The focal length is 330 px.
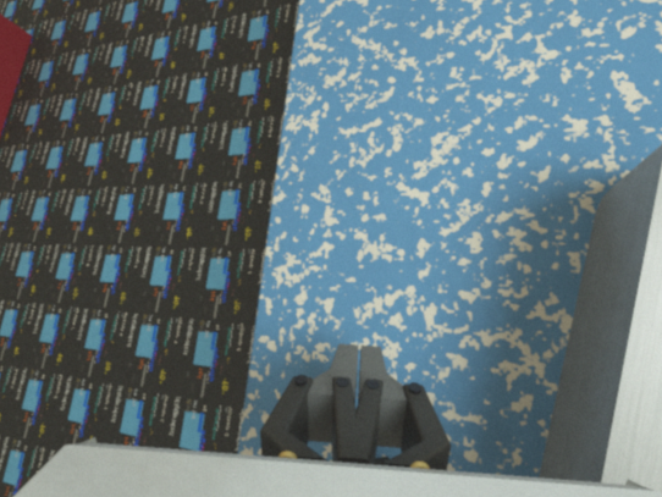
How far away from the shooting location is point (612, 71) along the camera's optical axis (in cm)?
16.8

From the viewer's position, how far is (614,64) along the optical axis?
0.554 ft

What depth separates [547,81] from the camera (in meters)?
0.179

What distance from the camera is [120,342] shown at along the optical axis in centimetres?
133.2

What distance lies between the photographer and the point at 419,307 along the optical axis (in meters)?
0.177

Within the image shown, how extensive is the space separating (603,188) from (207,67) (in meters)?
1.700

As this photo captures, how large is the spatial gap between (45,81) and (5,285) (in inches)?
44.08

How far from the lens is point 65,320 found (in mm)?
1460

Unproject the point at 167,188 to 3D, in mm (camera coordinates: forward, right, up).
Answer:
(1428, -673, 248)

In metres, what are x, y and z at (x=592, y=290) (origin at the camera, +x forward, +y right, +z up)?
(0.136, 0.115, -0.018)

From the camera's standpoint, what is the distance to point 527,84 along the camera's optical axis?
183 mm

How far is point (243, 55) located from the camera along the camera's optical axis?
145.1 centimetres

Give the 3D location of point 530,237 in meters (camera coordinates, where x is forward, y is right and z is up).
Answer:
(0.165, 0.105, 0.006)

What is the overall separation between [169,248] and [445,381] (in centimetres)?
137.8

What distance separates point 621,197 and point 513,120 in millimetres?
74

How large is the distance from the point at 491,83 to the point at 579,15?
6.1 centimetres

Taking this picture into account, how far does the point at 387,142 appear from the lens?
0.675ft
